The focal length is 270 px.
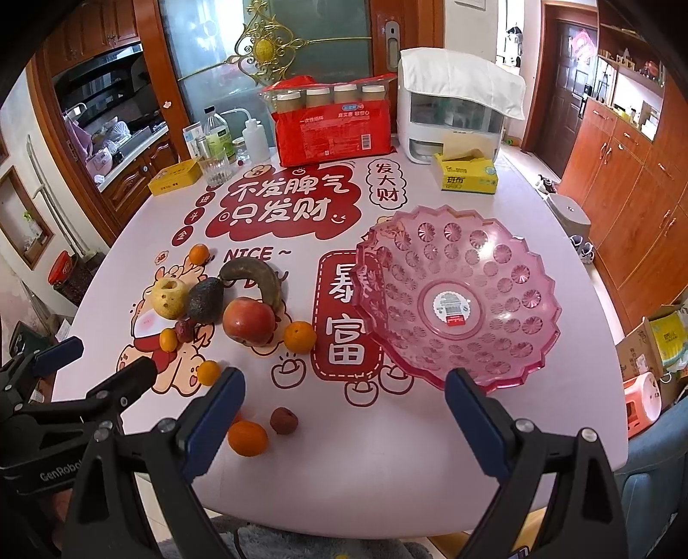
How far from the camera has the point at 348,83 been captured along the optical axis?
1.548 ft

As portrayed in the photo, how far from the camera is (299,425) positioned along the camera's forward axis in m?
0.273

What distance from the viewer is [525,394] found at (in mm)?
263

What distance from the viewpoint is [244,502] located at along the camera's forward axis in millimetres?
217

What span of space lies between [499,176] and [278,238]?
56.8cm

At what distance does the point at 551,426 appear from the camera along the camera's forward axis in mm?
231

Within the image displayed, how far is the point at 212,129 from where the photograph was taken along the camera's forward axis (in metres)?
0.577

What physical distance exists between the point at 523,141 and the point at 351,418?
350.9 cm

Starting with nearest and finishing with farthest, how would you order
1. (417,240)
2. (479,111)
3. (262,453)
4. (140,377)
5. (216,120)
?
1. (140,377)
2. (262,453)
3. (417,240)
4. (479,111)
5. (216,120)

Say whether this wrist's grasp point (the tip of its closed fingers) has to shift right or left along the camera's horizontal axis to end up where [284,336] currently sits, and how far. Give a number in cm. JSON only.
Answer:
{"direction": "left", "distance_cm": 7.4}

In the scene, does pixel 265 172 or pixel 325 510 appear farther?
pixel 265 172

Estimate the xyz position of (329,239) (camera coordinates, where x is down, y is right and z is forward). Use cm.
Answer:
(-9.6, -2.6, 43.9)

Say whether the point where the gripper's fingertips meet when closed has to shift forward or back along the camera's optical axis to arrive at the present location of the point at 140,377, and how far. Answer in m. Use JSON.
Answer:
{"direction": "back", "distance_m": 0.022}

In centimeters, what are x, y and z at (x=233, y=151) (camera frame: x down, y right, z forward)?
(-43.3, -33.2, 65.0)

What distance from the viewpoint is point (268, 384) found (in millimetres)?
304

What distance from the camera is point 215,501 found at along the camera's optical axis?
8.44 inches

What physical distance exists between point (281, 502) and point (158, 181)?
866 millimetres

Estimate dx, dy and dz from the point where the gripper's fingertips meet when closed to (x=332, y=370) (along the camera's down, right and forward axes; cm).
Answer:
(5.4, -1.6, 18.1)

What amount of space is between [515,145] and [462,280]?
10.800 ft

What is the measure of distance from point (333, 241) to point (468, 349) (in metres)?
0.272

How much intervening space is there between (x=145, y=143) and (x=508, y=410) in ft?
7.013

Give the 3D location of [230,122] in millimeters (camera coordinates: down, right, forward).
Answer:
(-515, -339, 603)

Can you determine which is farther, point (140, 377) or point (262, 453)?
point (262, 453)

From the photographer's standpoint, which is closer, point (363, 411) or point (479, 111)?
point (363, 411)

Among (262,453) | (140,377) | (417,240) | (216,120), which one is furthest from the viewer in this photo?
(216,120)

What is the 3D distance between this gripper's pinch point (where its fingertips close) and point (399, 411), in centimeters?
18.5

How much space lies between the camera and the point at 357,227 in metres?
0.451
